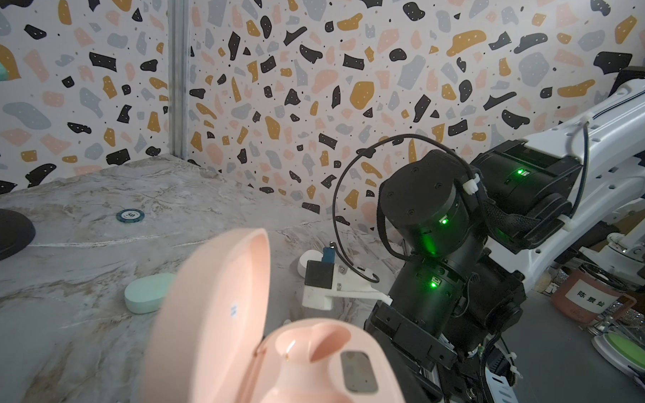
### I'm trying to figure out if the spot at pixel (268, 160) or the spot at pixel (558, 220) is closer to the camera. Which?
The spot at pixel (558, 220).

### what depth is the spot at pixel (357, 289) at
[centimetres]
23.8 centimetres.

### How far away does the spot at pixel (117, 330) sit from the point where this was shot (centimetres)?
26.4 centimetres.

### is the camera less than 90 centimetres away from the spot at pixel (577, 76)
Answer yes or no.
Yes.

### depth from camera for the spot at pixel (426, 175)
[centimetres]
19.4 centimetres.

### Say the depth of the spot at pixel (94, 250). [centimetres]
34.6 centimetres.

